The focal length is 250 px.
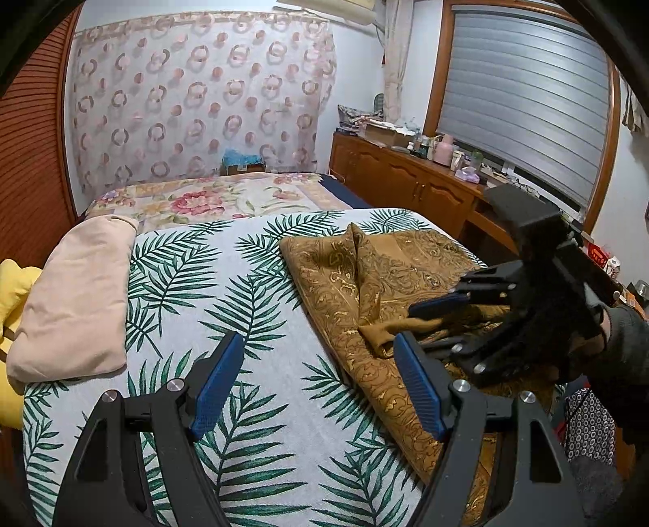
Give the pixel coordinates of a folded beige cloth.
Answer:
(77, 296)

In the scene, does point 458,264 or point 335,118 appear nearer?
point 458,264

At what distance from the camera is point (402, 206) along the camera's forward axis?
1592 mm

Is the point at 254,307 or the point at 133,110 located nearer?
the point at 254,307

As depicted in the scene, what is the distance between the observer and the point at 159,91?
3.795 ft

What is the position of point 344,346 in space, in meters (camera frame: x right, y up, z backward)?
(0.021, -0.058, -0.192)

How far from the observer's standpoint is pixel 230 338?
0.102m

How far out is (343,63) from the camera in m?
1.634

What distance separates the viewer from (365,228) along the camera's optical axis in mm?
394

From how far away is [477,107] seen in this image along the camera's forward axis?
1.232 m

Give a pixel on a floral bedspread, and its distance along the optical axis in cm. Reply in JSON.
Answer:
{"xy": [211, 199], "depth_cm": 99.4}

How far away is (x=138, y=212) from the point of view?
2.658ft

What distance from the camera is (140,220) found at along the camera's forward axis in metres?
0.761

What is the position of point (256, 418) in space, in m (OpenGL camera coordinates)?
(-0.043, -0.101, -0.149)

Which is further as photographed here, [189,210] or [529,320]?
[189,210]

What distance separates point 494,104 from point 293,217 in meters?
1.805

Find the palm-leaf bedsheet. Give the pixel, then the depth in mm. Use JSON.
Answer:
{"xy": [227, 292], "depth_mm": 240}

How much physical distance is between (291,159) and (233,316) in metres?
2.054

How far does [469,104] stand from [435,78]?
356mm

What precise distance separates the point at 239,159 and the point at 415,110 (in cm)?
149.2
